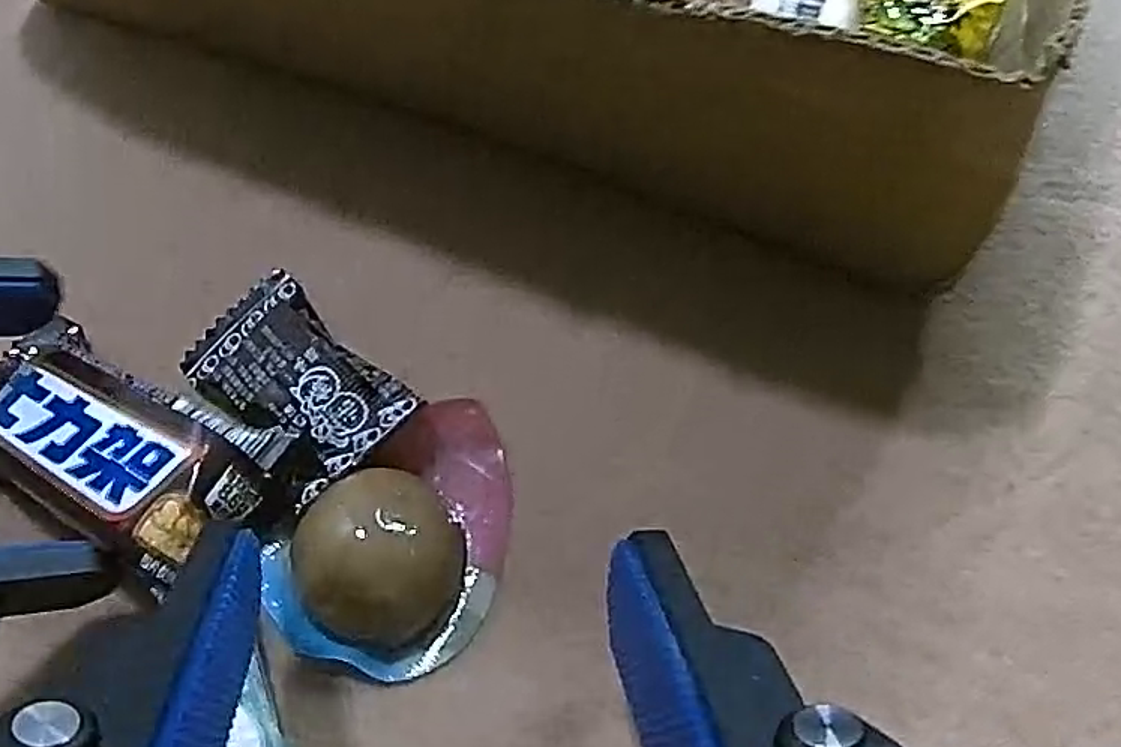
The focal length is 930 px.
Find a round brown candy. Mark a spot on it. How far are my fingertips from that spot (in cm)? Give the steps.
Where the fingertips would meet: at (432, 569), depth ≈ 12.9 cm
Round brown candy: at (381, 567), depth ≈ 13.6 cm
Forward = object depth - fingertip depth = 13.6 - 12.9 = 0.7 cm
Right of the fingertips ≈ -0.8 cm
Down from the fingertips ≈ 0.2 cm
Total distance = sqrt(forward^2 + right^2 + down^2) = sqrt(0.7^2 + (-0.8)^2 + 0.2^2) = 1.1 cm
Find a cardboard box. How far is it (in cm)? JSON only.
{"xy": [569, 42], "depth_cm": 13.5}
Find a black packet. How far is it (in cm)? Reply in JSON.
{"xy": [300, 372], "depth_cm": 16.0}
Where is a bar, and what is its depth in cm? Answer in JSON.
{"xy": [89, 453], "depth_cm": 14.5}
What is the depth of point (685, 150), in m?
0.147
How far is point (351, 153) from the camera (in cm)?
19.5
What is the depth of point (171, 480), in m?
0.138
